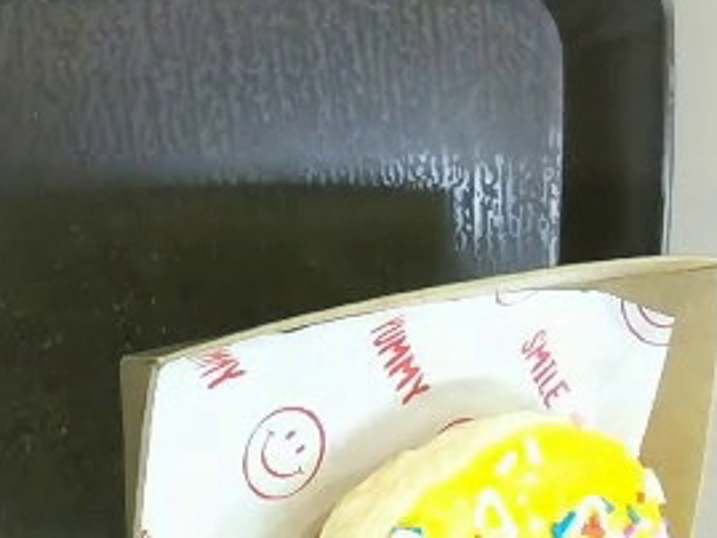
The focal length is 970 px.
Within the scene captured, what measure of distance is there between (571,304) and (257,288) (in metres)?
0.089

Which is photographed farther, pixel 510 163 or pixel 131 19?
pixel 510 163

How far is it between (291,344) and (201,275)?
9.1 centimetres

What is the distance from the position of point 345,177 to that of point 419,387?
90 mm

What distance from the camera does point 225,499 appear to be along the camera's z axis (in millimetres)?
152

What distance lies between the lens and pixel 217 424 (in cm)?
14.7

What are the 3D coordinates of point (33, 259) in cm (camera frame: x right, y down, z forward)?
(-7.8, -0.3, 22.3)

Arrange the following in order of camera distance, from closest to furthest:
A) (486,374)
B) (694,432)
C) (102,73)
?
(486,374)
(694,432)
(102,73)

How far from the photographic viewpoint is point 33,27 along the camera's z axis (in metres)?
0.215

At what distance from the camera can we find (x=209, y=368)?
0.475ft

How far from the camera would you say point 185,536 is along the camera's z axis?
151mm

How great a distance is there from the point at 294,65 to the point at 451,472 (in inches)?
4.61

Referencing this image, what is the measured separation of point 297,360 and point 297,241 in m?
0.093

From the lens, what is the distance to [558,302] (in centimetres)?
18.1

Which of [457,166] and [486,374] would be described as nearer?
[486,374]

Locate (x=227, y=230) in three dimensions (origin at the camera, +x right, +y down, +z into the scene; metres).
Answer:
(-0.032, -0.010, 0.237)

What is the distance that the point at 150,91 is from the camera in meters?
0.226

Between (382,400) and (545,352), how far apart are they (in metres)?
0.037

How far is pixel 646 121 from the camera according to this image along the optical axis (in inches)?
9.60

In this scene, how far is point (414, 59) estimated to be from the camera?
0.245m

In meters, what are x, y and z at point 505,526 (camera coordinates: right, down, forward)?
(0.027, 0.044, 0.165)

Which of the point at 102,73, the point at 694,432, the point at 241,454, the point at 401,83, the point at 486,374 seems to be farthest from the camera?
the point at 401,83
